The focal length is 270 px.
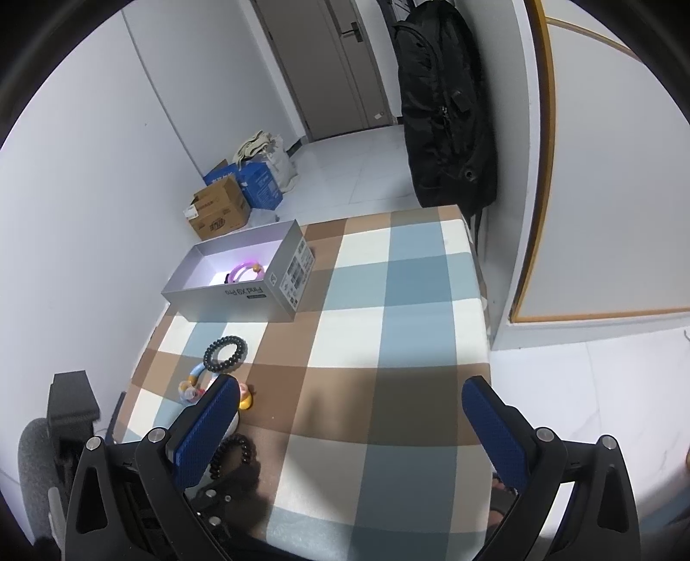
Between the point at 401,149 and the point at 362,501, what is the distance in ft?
6.16

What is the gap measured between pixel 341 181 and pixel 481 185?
119.2 cm

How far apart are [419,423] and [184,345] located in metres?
0.30

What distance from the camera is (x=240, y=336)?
0.912 ft

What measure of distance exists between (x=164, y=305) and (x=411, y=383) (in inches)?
47.69

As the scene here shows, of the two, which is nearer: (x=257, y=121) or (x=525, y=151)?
(x=525, y=151)

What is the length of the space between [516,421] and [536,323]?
21.58 inches

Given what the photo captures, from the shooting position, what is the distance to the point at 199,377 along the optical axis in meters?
0.25

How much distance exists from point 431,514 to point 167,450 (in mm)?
155

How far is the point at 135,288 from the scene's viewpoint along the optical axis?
2.773ft

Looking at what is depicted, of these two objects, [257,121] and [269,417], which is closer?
[269,417]

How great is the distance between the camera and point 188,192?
1.11m

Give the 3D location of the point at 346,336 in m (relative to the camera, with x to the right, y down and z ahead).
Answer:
(-0.005, 0.033, 0.238)

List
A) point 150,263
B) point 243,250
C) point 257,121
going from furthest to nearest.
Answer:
point 257,121
point 150,263
point 243,250

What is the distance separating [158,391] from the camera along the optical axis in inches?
10.03

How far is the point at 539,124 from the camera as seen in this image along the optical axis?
0.656 feet

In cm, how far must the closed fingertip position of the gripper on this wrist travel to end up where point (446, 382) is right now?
8.9

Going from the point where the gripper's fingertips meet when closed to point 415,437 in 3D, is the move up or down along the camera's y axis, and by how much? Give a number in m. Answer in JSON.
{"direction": "down", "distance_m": 0.058}

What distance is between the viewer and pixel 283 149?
1456 millimetres

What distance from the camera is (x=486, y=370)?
0.18m

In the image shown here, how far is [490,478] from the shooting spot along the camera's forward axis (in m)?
0.13

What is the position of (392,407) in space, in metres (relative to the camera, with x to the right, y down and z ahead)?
(0.029, 0.079, 0.183)

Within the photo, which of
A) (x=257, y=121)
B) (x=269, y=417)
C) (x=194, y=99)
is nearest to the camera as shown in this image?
(x=269, y=417)

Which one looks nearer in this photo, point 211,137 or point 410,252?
point 410,252

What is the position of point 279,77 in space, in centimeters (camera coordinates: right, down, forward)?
(-66.2, -202.4, 171.7)

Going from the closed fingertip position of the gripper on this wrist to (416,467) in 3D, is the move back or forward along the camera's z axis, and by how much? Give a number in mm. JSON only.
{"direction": "forward", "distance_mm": 19}

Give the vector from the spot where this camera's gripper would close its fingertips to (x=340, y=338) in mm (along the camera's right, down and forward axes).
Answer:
(-12, -2, 109)
